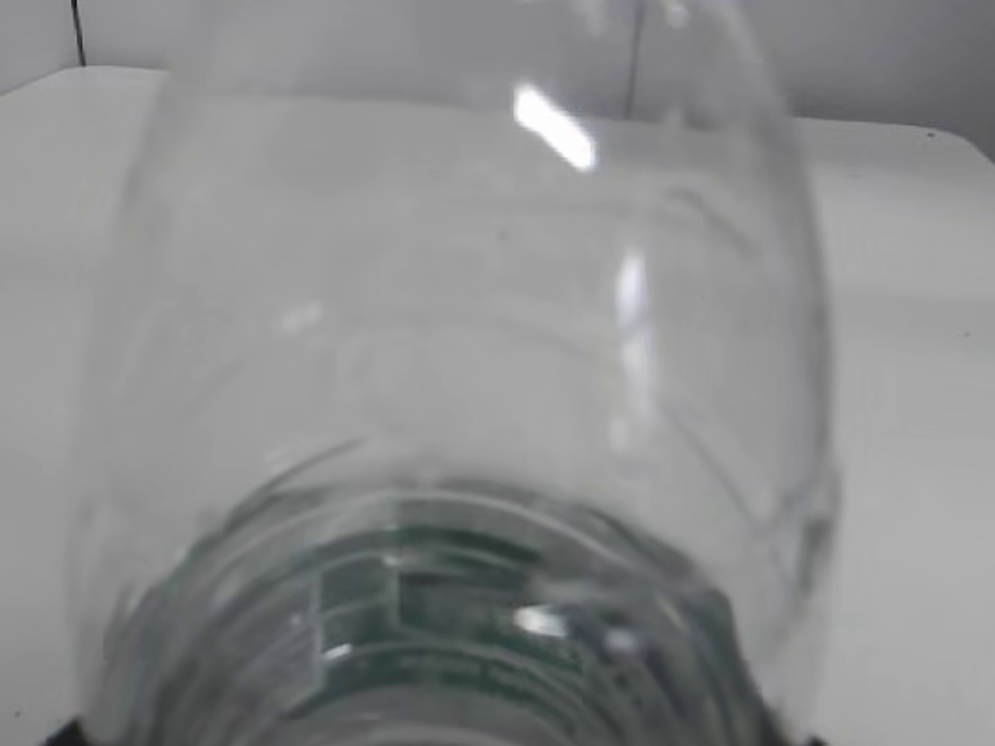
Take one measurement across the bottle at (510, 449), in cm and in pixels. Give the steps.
True size ≈ 20.7 cm
Endpoints: (77, 449), (831, 449)
Size in the image = 831 − 77 = 754 px
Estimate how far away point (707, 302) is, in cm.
33.4
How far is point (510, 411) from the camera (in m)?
0.27
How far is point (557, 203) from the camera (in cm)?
40.3
